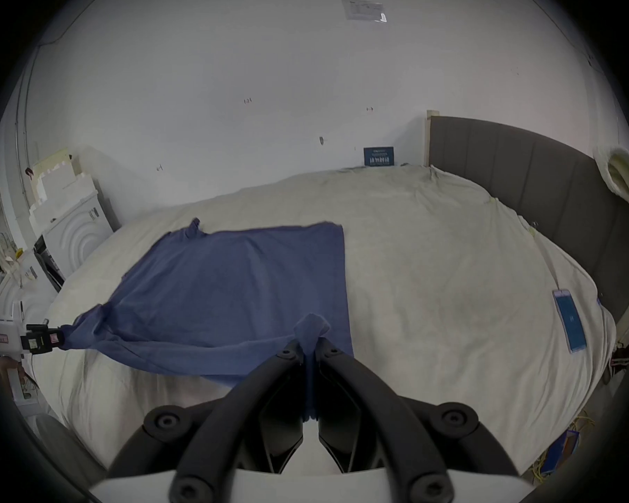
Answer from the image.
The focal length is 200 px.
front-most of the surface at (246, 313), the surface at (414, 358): the surface at (414, 358)
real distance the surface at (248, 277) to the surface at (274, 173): 0.798 m
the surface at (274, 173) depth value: 1.004 m
